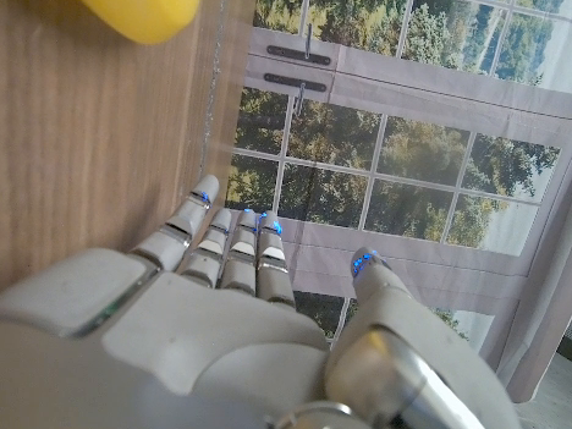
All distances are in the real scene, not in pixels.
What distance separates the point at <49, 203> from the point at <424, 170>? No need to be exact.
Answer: ~65 centimetres
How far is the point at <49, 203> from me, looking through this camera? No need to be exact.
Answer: It's about 10 centimetres away.
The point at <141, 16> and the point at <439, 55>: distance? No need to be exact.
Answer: Approximately 64 centimetres.
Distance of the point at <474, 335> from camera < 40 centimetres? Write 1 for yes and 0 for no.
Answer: 0
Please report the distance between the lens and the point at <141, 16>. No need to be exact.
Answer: 10 centimetres from the camera.
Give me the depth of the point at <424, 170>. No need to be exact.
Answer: Close to 62 centimetres.
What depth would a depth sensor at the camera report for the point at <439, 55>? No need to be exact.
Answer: Approximately 57 centimetres.
